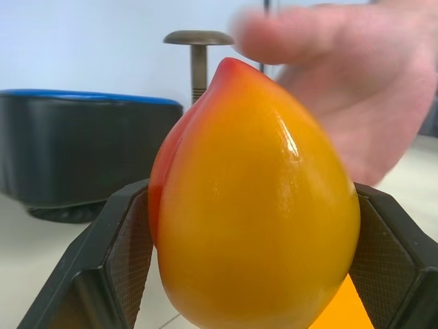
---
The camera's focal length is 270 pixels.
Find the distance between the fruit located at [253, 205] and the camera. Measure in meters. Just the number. 0.063
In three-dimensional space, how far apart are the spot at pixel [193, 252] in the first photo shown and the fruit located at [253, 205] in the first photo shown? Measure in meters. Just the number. 0.018
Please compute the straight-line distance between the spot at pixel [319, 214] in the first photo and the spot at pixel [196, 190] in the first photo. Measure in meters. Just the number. 0.030
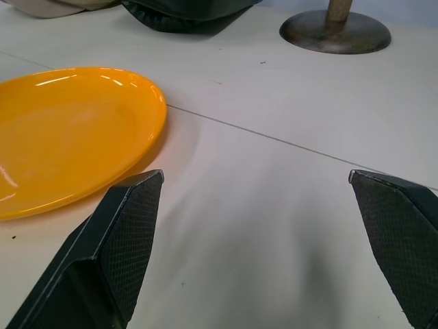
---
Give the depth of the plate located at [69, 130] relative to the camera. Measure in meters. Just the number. 0.239
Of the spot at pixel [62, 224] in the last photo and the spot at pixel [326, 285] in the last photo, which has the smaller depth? spot at pixel [326, 285] in the last photo
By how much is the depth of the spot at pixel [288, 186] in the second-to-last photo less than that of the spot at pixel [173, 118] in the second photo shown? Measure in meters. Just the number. 0.198
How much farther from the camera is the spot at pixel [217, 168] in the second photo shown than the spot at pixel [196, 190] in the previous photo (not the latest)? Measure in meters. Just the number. 0.147
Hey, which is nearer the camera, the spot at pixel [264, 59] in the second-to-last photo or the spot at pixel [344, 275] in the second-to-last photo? spot at pixel [344, 275] in the second-to-last photo
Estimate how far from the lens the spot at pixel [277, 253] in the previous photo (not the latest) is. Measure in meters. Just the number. 0.063
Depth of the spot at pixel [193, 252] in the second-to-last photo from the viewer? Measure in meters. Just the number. 0.065
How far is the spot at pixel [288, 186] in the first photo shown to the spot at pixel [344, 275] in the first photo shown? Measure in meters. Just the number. 0.034
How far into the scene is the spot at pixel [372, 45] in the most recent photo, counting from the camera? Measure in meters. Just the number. 0.374
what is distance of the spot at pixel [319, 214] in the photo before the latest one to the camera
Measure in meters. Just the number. 0.063
